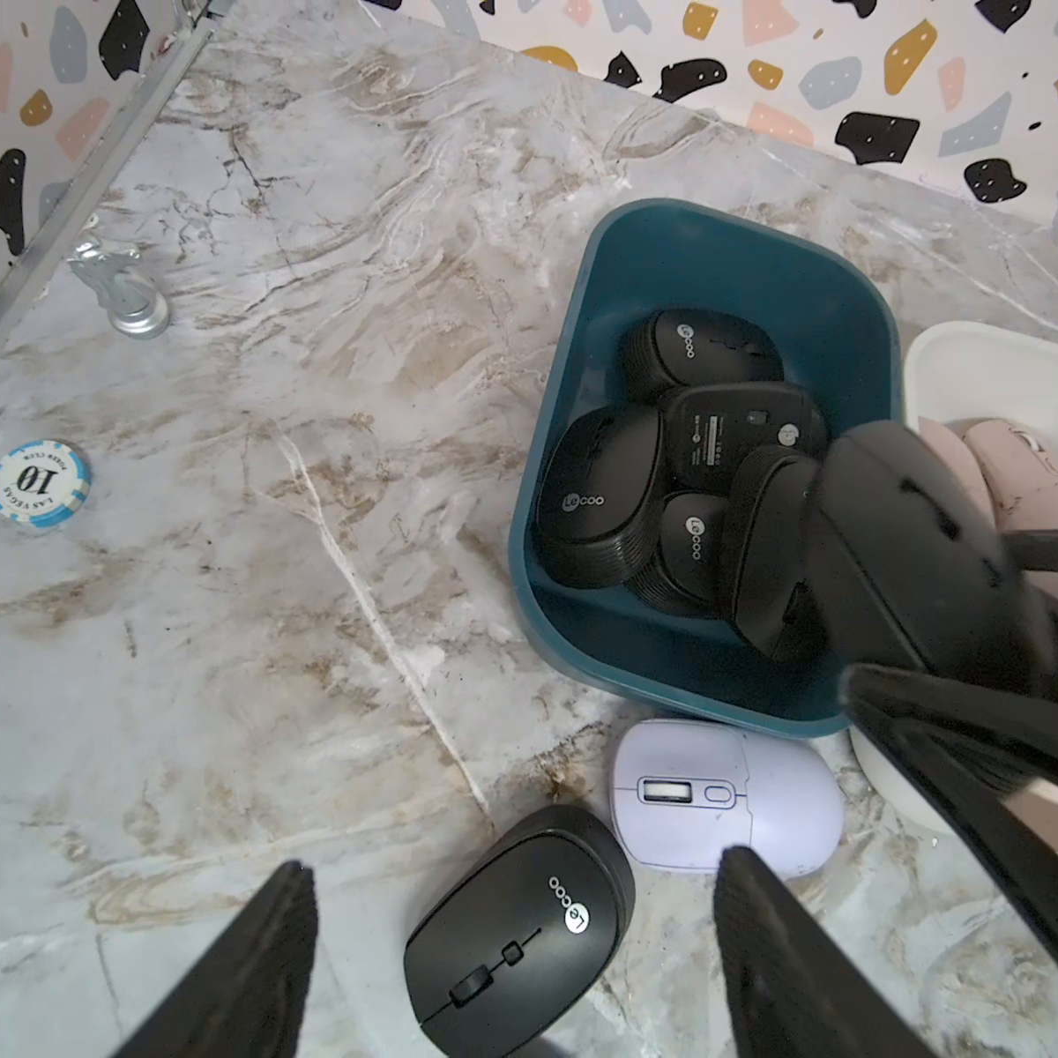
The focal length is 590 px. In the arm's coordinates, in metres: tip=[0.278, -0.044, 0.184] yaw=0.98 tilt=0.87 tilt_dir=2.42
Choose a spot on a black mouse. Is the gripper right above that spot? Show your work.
Black mouse: at (512, 945)
Going straight down, the gripper lands at: (445, 841)
Offset right in the image ≈ 0.024 m
Offset up in the image ≈ -0.032 m
Image right, in the arm's axes = (cos(yaw), sin(yaw)) = (cos(0.98), sin(0.98)) = (0.557, 0.830)
Image up, in the arm's axes = (-sin(yaw), cos(yaw)) = (-0.830, 0.557)
Move = offset right * image right + offset up * image up = 0.024 * (0.557, 0.830) + (-0.032) * (-0.830, 0.557) = (0.040, 0.002) m
New position = tip + move = (0.278, -0.044) + (0.040, 0.002) = (0.318, -0.042) m
Length of the move = sqrt(0.040^2 + 0.002^2) = 0.040 m
Lined up (within 0.02 m)? 0.040 >= 0.02, so no
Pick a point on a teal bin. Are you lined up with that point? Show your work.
Teal bin: at (671, 255)
Going straight down, the gripper lands at: (445, 841)
Offset right in the image ≈ 0.112 m
Offset up in the image ≈ 0.276 m
Image right, in the arm's axes = (cos(yaw), sin(yaw)) = (cos(0.98), sin(0.98)) = (0.557, 0.830)
Image up, in the arm's axes = (-sin(yaw), cos(yaw)) = (-0.830, 0.557)
Move = offset right * image right + offset up * image up = 0.112 * (0.557, 0.830) + 0.276 * (-0.830, 0.557) = (-0.167, 0.247) m
New position = tip + move = (0.278, -0.044) + (-0.167, 0.247) = (0.111, 0.203) m
Length of the move = sqrt((-0.167)^2 + 0.247^2) = 0.298 m
Lined up (within 0.02 m)? 0.298 >= 0.02, so no
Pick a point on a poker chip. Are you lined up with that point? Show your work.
Poker chip: at (42, 479)
Going straight down, the gripper lands at: (445, 841)
Offset right in the image ≈ -0.195 m
Offset up in the image ≈ 0.150 m
Image right, in the arm's axes = (cos(yaw), sin(yaw)) = (cos(0.98), sin(0.98)) = (0.557, 0.830)
Image up, in the arm's axes = (-sin(yaw), cos(yaw)) = (-0.830, 0.557)
Move = offset right * image right + offset up * image up = -0.195 * (0.557, 0.830) + 0.150 * (-0.830, 0.557) = (-0.233, -0.078) m
New position = tip + move = (0.278, -0.044) + (-0.233, -0.078) = (0.045, -0.122) m
Length of the move = sqrt((-0.233)^2 + (-0.078)^2) = 0.246 m
Lined up (within 0.02 m)? 0.246 >= 0.02, so no
